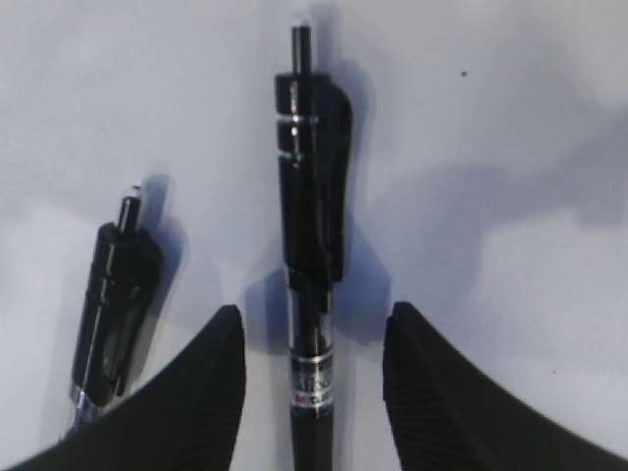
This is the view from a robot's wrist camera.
Along the gripper's own axes, the black pen @ <312, 107> is offset from the fingertips by 0.0 centimeters to the right, 5.3 centimeters up and 0.2 centimeters back.
